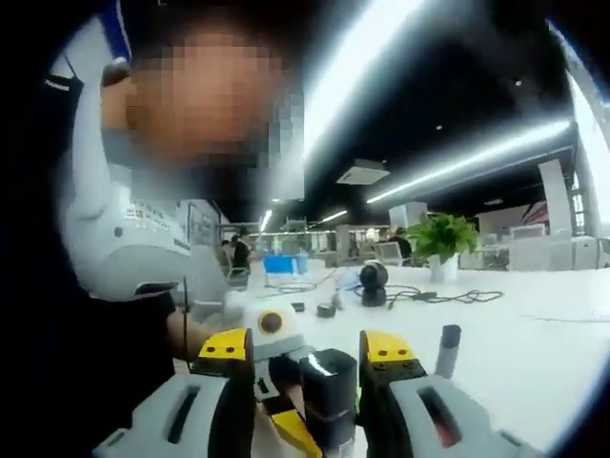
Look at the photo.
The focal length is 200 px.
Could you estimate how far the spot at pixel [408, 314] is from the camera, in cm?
49.2 cm
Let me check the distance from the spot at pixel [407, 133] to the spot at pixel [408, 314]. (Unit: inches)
118.4 in
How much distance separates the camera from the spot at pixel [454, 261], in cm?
76.7 cm
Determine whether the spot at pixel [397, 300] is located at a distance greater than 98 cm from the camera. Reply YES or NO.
NO
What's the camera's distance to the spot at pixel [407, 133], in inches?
102.0 in
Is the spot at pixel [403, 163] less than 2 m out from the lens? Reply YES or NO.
NO
